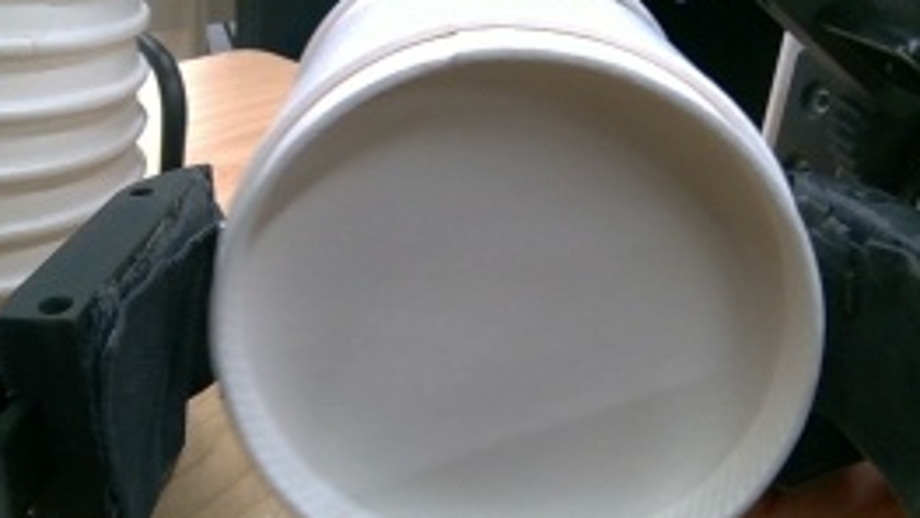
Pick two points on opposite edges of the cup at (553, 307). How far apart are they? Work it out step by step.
Actual span ≈ 6.2 cm
Edges: (252, 161), (800, 426)
Span in pixels = sqrt((800 - 252)^2 + (426 - 161)^2) = 609 px
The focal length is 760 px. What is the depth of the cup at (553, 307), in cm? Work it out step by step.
Distance from the camera = focal length * actual span / span in pixels = 760 * 6.2 / 609 = 7.7 cm
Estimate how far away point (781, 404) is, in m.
0.078
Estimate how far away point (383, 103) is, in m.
0.073
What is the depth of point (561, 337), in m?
0.079
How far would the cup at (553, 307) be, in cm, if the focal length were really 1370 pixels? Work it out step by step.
Distance from the camera = focal length * actual span / span in pixels = 1370 * 6.2 / 609 = 13.9 cm
